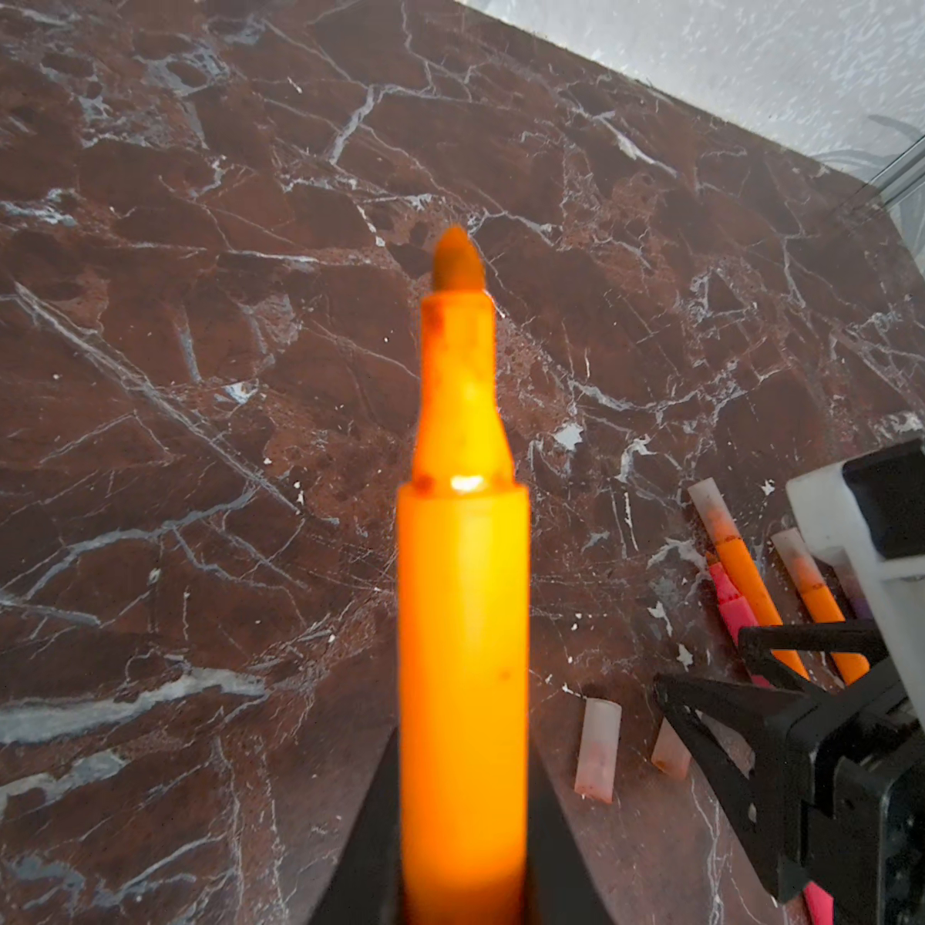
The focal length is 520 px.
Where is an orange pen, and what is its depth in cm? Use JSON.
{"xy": [464, 502], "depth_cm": 5.4}
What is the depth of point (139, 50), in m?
0.280
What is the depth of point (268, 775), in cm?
18.3
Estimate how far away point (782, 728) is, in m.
0.171
